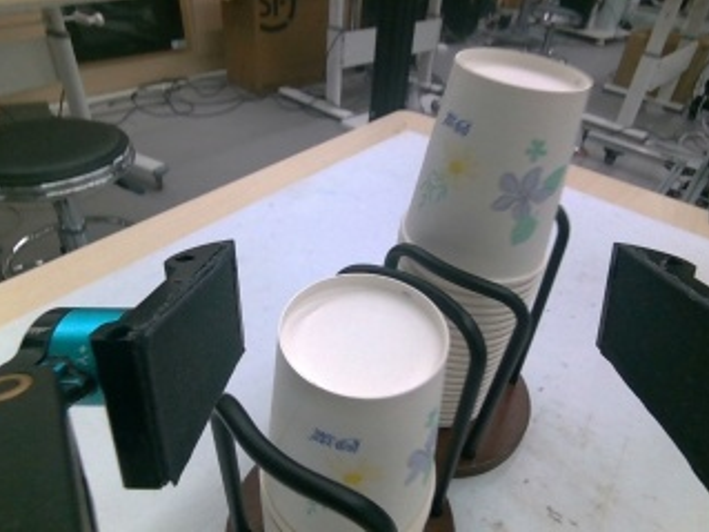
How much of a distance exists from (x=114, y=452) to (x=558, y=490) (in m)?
0.240

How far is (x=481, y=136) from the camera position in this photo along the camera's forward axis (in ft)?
0.586

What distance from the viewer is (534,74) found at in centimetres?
18.0

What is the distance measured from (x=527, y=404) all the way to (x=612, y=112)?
296.1 cm

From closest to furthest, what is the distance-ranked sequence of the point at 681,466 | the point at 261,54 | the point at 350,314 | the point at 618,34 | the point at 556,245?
the point at 350,314
the point at 556,245
the point at 681,466
the point at 261,54
the point at 618,34

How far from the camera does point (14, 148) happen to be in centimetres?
98.0

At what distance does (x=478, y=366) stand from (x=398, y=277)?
0.144 feet

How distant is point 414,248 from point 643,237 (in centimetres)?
37.7

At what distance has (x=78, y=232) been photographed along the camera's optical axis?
1191 mm

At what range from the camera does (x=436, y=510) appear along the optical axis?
0.230 meters

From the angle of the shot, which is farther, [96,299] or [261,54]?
[261,54]

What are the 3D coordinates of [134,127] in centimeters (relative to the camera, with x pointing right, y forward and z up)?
(-95.0, 212.7, 59.7)

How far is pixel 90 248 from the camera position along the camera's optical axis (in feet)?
1.413

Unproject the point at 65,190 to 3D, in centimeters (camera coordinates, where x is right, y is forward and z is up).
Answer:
(-54.8, 93.9, 14.4)

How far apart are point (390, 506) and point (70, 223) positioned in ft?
4.027

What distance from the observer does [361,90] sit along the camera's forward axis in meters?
2.622

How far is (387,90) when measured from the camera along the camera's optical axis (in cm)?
143.6

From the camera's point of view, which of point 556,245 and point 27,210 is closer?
point 556,245

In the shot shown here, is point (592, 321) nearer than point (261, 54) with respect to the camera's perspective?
Yes

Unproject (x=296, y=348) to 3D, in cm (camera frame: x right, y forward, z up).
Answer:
(-1.8, 15.2, -2.6)

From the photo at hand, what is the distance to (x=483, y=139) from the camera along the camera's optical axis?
178 mm

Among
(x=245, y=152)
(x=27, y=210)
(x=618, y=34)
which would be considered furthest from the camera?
(x=618, y=34)

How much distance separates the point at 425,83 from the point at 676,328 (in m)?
2.921
